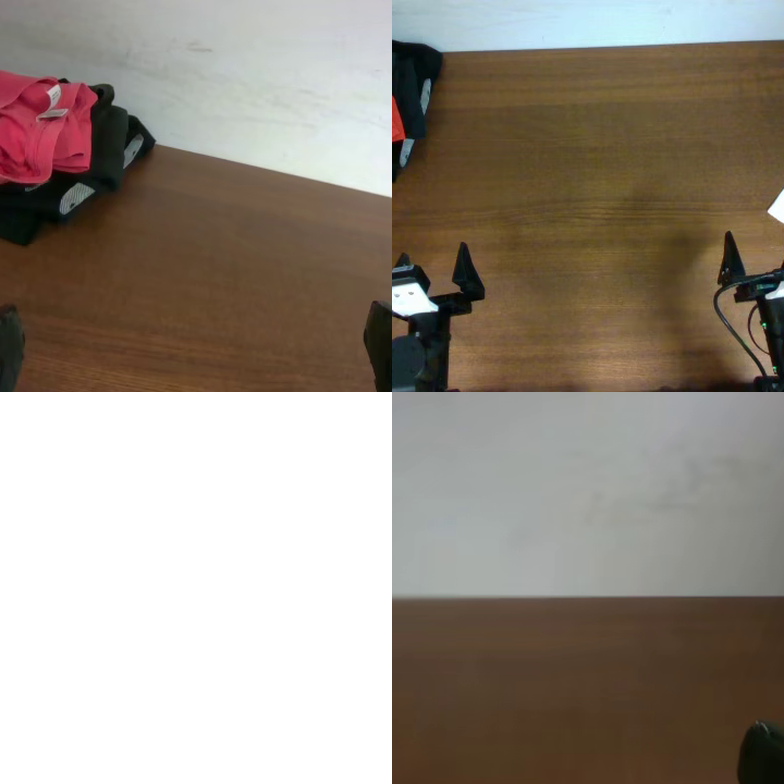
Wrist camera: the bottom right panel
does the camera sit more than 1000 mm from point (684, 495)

Nope

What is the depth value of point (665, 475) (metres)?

Roughly 0.584 m

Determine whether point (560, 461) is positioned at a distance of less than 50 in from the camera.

Yep

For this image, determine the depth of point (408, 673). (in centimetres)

Roughly 46.2 cm

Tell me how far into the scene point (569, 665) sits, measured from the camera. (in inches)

Roughly 19.1 in

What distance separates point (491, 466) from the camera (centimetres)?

Roughly 57.2 cm

